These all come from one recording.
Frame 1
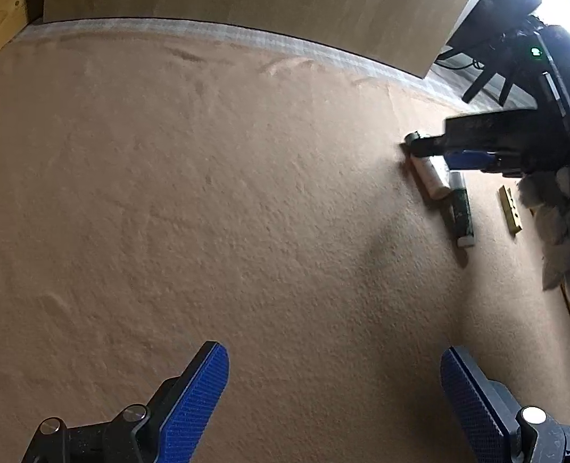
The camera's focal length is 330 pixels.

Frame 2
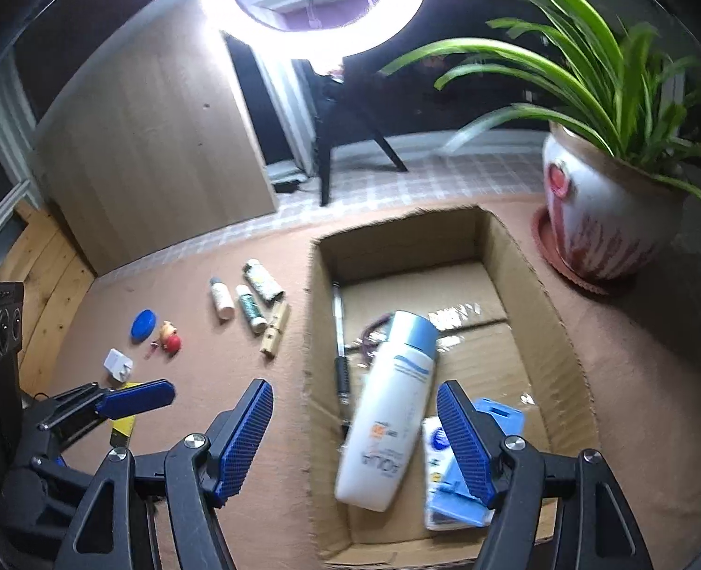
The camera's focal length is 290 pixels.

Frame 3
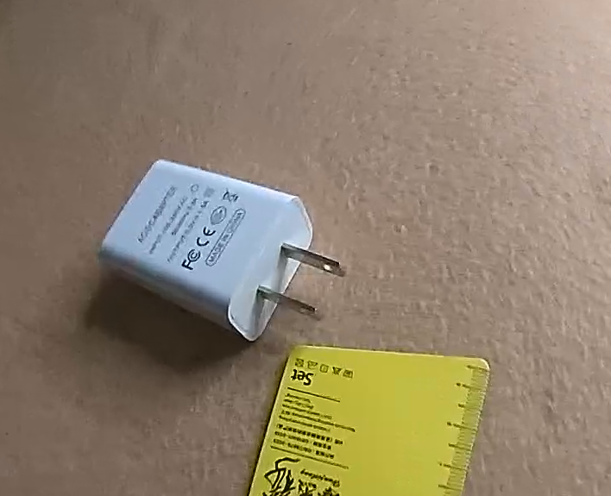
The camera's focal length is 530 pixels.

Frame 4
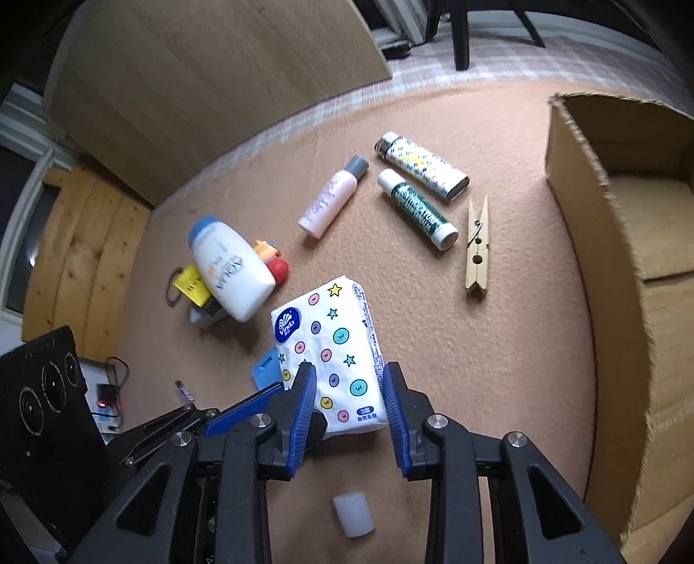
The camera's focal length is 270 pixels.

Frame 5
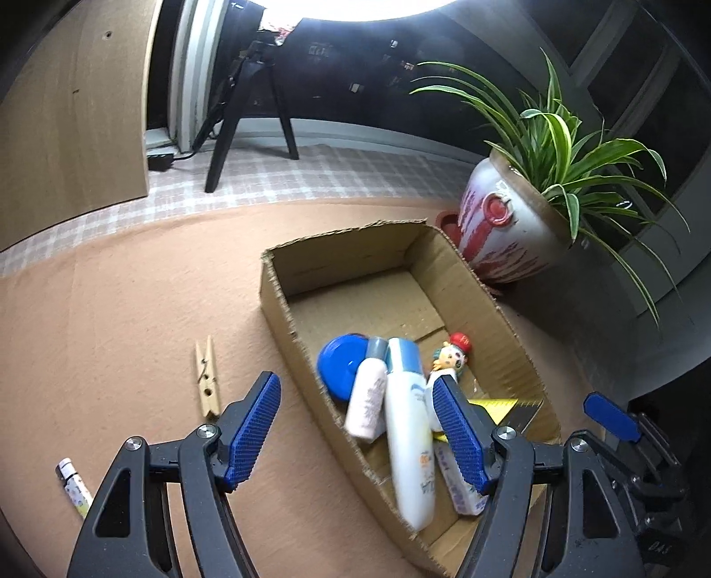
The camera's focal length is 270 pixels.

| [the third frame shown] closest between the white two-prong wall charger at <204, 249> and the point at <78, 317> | white two-prong wall charger at <204, 249> |
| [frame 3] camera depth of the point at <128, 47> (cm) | 22 |
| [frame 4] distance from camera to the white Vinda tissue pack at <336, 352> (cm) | 12 |
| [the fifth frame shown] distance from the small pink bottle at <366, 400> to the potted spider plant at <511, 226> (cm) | 22 |
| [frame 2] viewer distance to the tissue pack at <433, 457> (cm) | 15 |
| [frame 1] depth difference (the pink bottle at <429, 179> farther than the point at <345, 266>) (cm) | 6 |
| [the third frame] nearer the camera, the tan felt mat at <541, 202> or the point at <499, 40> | tan felt mat at <541, 202> |
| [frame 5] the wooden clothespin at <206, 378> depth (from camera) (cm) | 16 |
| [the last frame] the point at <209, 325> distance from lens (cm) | 19 |
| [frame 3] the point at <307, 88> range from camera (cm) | 17 |
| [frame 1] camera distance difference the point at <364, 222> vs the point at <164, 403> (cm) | 16 |
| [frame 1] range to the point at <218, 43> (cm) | 31 |
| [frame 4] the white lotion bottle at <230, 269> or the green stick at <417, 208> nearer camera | green stick |
